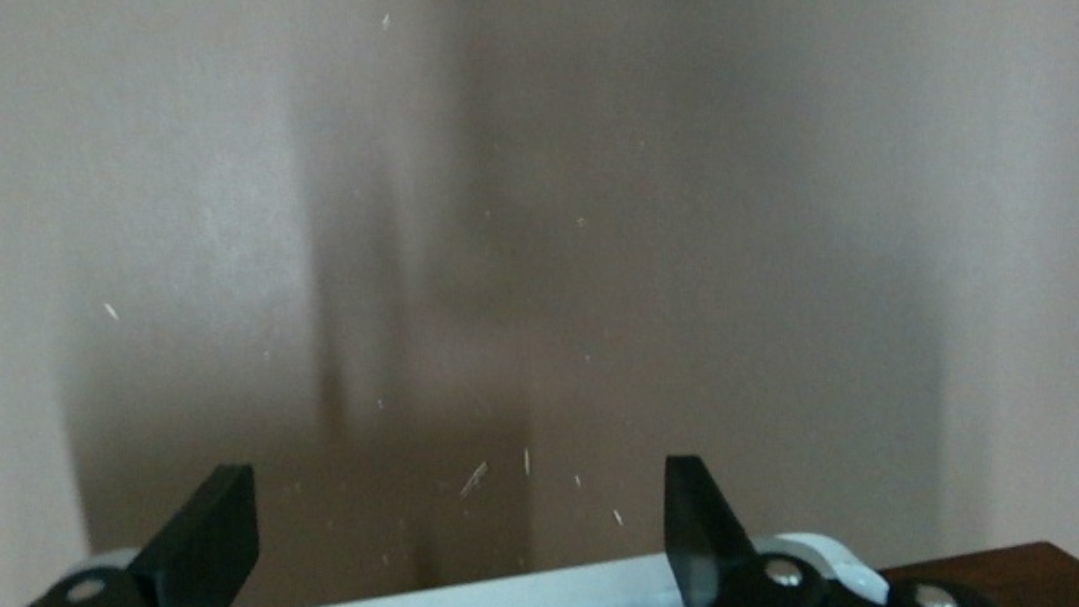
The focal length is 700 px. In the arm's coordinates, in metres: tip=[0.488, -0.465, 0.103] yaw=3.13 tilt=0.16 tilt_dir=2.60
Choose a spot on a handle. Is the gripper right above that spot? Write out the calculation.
Handle: pixel (501, 604)
Going straight down, the gripper lands at: (441, 339)
Gap right in the picture ≈ 0.005 m
Gap up in the picture ≈ -0.006 m
Picture right, in the arm's axes = (cos(yaw), sin(yaw)) = (cos(3.13), sin(3.13)) = (-1.000, 0.012)
Picture up, in the arm's axes = (-sin(yaw), cos(yaw)) = (-0.012, -1.000)
Move = gap right × picture right + gap up × picture up = 0.005 × (-1.000, 0.012) + (-0.006) × (-0.012, -1.000) = (-0.005, 0.006) m
Target = tip + move = (0.488, -0.465) + (-0.005, 0.006) = (0.483, -0.459) m
Distance to move = √((-0.005)² + 0.006²) = 0.008 m
Lined up (within 0.02 m)? 0.008 < 0.02, so yes
